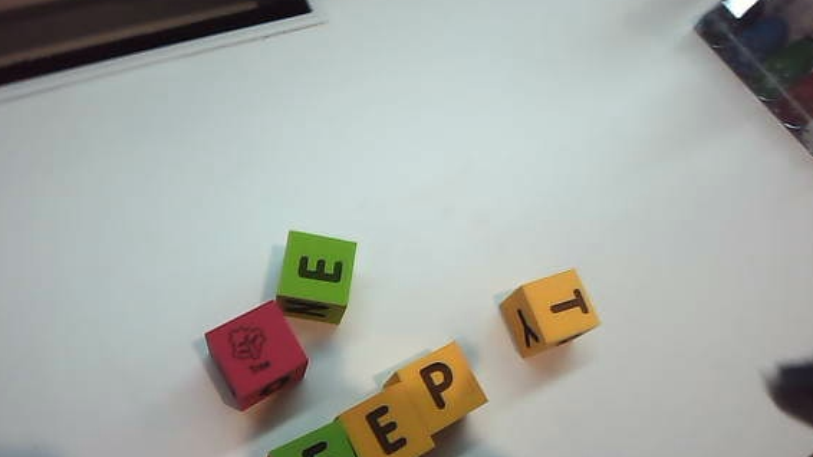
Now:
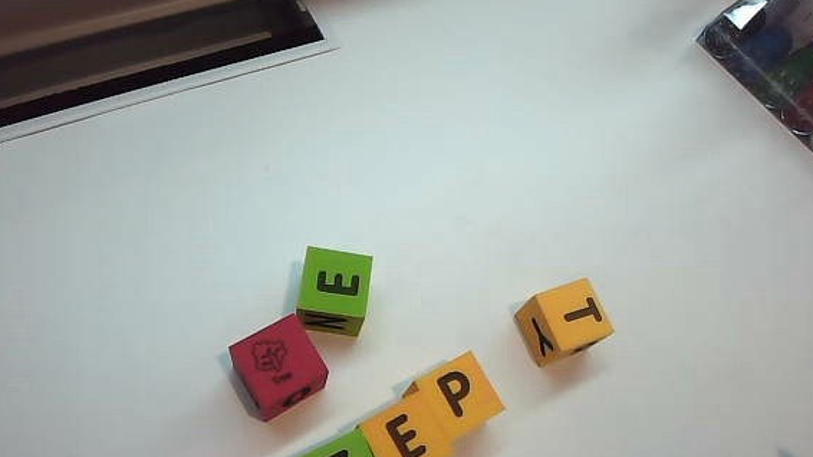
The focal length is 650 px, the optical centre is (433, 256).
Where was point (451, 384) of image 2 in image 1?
[434, 375]
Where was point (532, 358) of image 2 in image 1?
[516, 349]
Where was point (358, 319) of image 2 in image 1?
[340, 307]
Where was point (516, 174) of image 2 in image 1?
[506, 161]
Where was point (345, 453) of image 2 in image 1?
[323, 445]
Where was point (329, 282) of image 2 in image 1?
[311, 268]
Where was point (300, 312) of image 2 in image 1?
[280, 299]
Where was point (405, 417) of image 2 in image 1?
[386, 408]
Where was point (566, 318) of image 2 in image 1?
[553, 310]
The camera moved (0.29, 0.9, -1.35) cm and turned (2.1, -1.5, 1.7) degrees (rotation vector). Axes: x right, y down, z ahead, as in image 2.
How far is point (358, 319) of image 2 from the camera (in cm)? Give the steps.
Match in image 1: (340, 307)
Lens distortion: small
With the camera's turn undone = (340, 307) rotated by (-2.1, 1.5, -1.7) degrees = (359, 333)
Disparity in y = 333 − 319 = 14 px
Pixels from centre = 333 − 256 = 77 px
Depth = (focal length × move down − pixels from centre × move ahead) / disparity = (650 × 0.9 − 77 × (-1.35)) / 14 = (585 − (-103.95)) / 14 = 688.95 / 14 = 49.2 cm
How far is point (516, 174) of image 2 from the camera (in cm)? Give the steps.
Match in image 1: (506, 161)
Lens distortion: small
With the camera's turn undone = (506, 161) rotated by (-2.1, 1.5, -1.7) degrees = (520, 183)
Disparity in y = 183 − 174 = 9 px, too small to triangulate
Depth ≈ 62.3 cm
